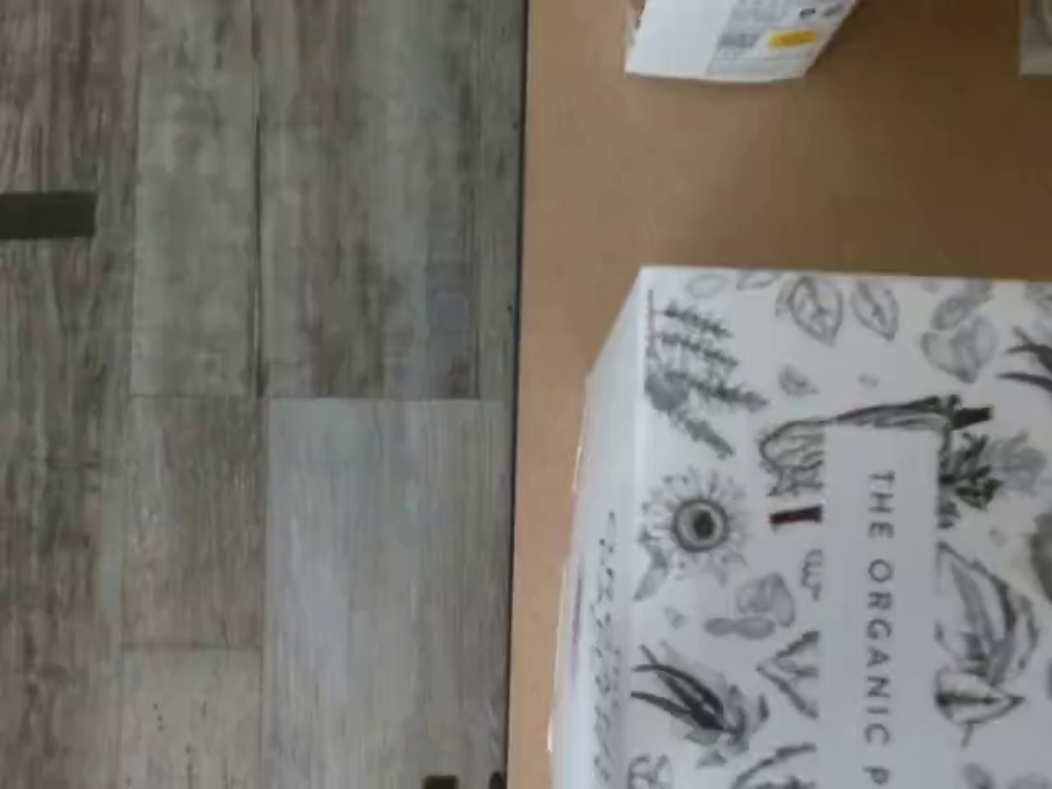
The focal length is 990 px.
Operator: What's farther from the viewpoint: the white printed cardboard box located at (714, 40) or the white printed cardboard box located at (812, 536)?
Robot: white printed cardboard box located at (714, 40)
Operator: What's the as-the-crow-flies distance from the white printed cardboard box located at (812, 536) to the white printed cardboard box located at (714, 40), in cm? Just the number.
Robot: 20.0
